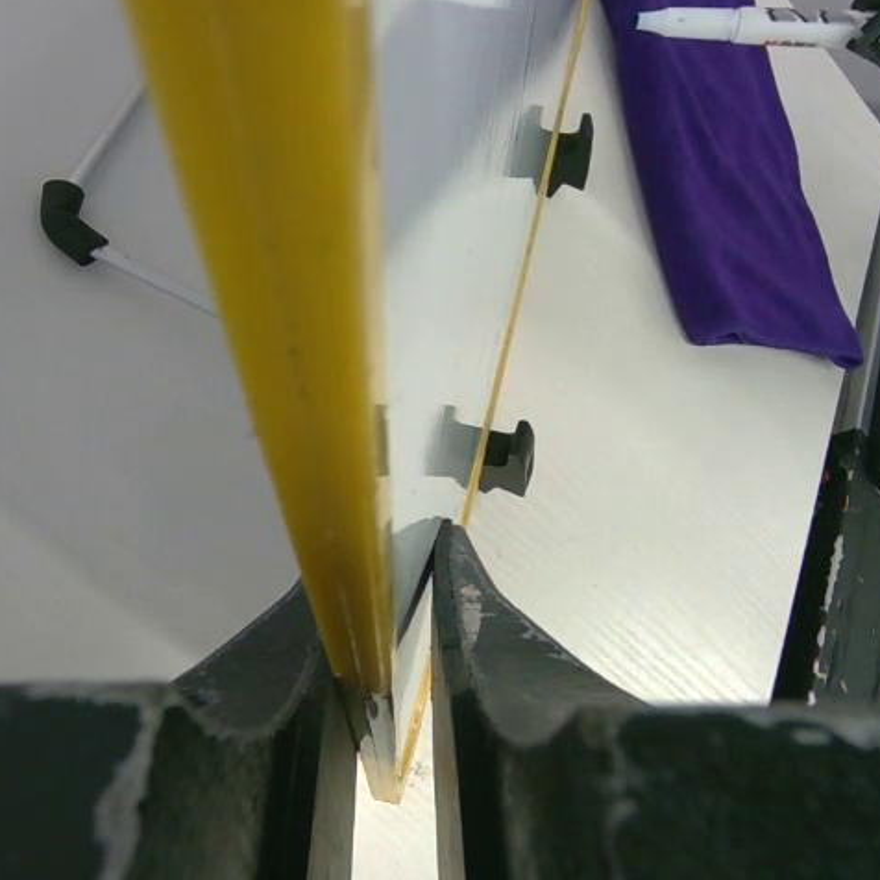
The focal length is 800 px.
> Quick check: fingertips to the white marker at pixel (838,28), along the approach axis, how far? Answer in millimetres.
The white marker at pixel (838,28): 158 millimetres.
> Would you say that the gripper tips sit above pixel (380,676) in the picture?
Yes.
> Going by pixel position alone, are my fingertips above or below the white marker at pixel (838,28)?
The fingertips appear below the white marker at pixel (838,28) in the camera image.
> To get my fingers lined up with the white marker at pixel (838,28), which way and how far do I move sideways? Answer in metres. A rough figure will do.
About 0.13 metres to the right.
